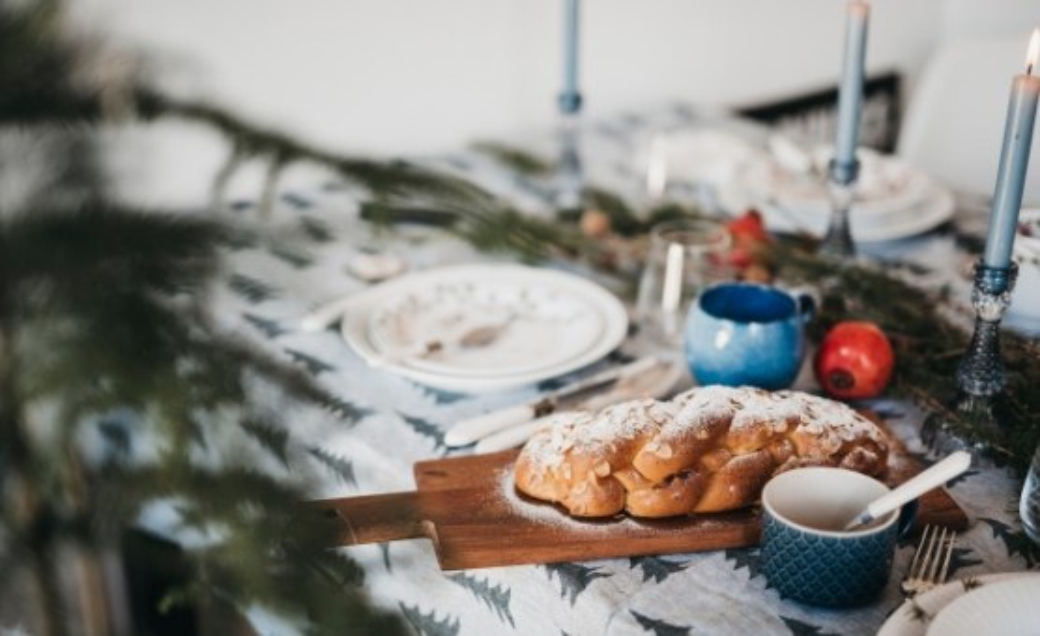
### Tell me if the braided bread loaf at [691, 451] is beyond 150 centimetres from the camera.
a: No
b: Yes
a

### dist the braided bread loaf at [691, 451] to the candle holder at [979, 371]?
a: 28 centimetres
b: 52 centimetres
a

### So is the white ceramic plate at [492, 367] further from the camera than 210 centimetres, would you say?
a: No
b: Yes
a

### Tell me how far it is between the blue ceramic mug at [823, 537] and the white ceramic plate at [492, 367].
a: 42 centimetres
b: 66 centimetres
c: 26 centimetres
a

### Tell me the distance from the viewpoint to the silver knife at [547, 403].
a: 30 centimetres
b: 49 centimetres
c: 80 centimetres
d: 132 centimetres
d

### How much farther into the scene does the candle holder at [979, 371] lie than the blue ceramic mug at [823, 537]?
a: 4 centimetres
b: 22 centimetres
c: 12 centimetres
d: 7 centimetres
b

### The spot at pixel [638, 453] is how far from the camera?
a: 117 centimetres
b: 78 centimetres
a

